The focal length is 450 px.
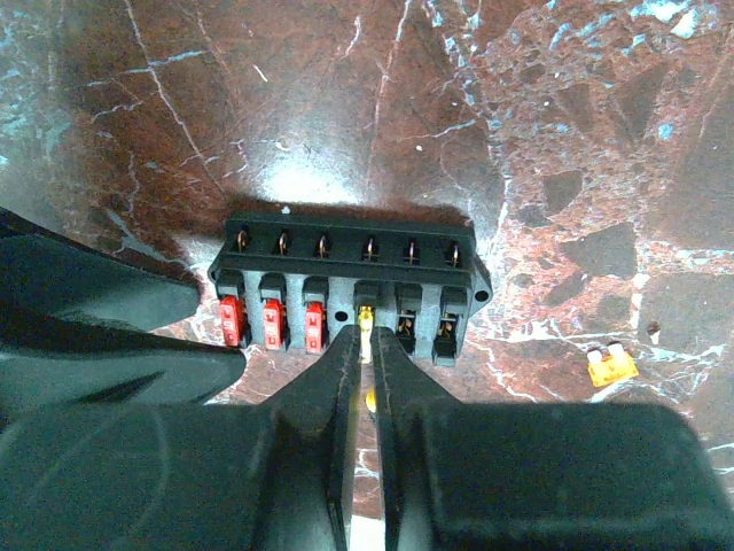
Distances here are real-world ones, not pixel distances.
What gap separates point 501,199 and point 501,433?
0.138 metres

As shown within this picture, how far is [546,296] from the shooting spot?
0.597 feet

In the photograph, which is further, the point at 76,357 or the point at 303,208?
the point at 303,208

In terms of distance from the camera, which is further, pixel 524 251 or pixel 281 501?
pixel 524 251

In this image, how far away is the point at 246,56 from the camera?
141 millimetres

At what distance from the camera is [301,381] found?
9.4 centimetres

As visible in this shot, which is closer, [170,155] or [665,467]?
[665,467]

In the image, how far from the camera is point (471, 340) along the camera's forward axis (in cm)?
19.8

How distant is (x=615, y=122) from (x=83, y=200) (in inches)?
7.65

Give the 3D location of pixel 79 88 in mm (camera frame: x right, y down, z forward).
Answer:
(-98, -64, 150)

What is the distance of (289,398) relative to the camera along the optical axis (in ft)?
0.278

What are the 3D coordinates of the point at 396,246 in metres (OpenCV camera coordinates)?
(0.009, -0.012, 0.163)

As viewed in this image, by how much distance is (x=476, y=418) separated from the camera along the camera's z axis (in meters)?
0.034

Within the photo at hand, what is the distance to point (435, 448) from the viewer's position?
32 mm

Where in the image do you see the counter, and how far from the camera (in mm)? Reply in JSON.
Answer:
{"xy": [551, 137], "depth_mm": 147}

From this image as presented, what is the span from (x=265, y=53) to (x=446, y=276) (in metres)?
0.092

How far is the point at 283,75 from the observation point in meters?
0.143

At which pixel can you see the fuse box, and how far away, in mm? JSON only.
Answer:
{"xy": [343, 261], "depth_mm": 157}

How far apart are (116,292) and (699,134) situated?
0.208 metres

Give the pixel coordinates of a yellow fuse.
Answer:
[367, 319]
